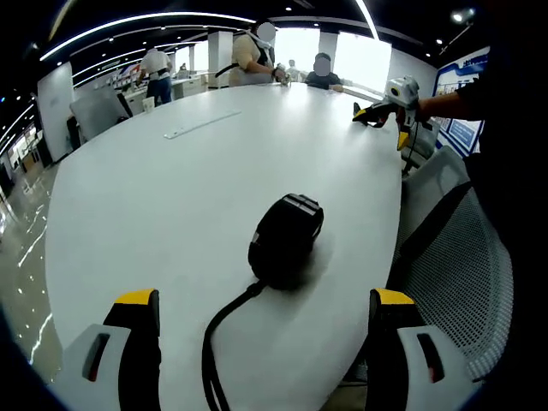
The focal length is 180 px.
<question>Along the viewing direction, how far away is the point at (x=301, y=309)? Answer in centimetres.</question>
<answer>17.3 centimetres or so.</answer>
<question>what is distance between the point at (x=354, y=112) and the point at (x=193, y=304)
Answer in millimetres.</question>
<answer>It's about 844 millimetres.</answer>
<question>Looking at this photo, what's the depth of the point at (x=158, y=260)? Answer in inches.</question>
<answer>Its depth is about 7.7 inches.</answer>
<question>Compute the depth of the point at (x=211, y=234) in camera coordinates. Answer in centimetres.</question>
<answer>23.6 centimetres from the camera.</answer>
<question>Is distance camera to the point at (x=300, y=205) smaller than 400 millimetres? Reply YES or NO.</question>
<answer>YES</answer>
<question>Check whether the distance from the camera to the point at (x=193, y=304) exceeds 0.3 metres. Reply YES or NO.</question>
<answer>NO</answer>
